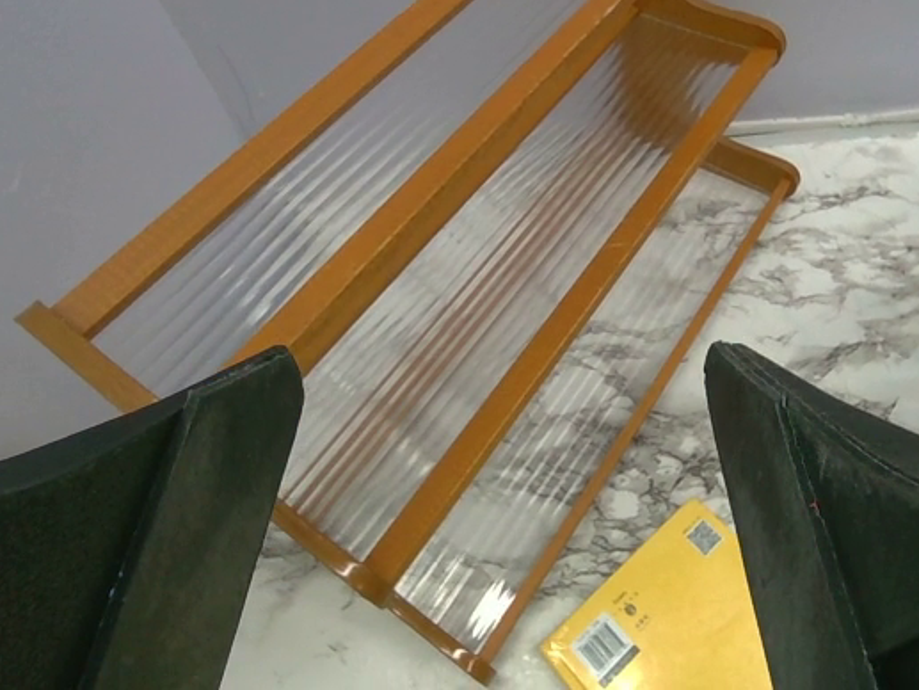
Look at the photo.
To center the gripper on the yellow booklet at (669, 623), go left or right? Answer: right
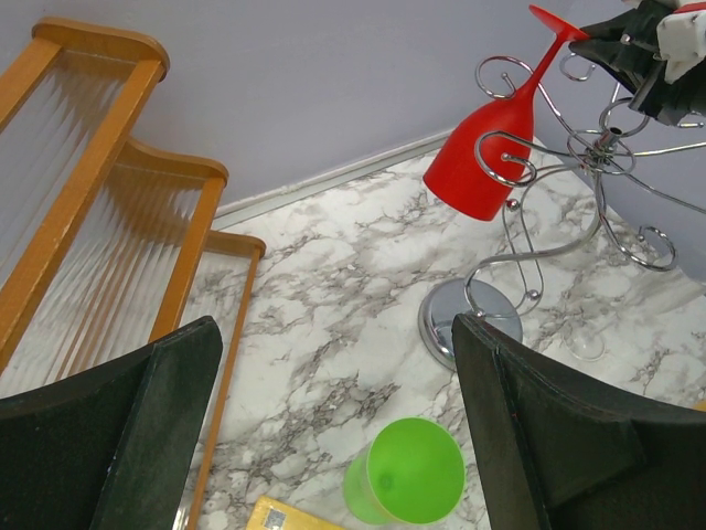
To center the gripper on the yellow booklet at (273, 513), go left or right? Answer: left
